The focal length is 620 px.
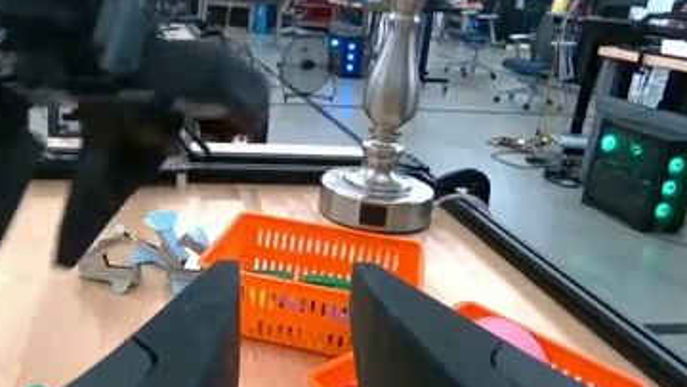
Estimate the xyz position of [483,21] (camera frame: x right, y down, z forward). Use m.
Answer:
(1.021, -1.283, 4.823)

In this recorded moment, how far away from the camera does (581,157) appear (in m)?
3.854

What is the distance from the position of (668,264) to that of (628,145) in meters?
0.731

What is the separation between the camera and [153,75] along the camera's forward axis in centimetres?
25.8

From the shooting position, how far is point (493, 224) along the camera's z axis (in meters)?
0.694

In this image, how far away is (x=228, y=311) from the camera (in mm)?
82

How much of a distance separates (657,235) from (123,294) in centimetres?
326.1

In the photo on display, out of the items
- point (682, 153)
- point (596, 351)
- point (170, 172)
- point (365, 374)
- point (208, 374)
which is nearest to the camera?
point (208, 374)

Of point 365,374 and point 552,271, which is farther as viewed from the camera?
point 552,271

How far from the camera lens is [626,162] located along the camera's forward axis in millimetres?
3413

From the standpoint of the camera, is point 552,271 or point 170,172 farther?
point 170,172

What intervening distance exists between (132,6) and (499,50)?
490.8 centimetres

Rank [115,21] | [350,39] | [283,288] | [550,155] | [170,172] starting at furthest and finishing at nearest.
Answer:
[350,39] > [550,155] > [170,172] > [283,288] > [115,21]

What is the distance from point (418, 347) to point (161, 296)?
429 millimetres

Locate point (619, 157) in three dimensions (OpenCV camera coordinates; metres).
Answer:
(1.408, -0.190, 3.471)

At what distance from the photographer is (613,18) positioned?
13.080 feet

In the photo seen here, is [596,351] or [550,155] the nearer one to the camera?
[596,351]

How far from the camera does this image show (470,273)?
1.945 feet

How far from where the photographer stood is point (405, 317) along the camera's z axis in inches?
3.31

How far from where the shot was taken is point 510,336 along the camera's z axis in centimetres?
35.6

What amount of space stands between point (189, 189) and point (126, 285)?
24.8 cm

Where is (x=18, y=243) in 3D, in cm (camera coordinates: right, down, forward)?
(-29.3, 4.5, 52.3)

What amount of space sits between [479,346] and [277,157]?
75.0cm
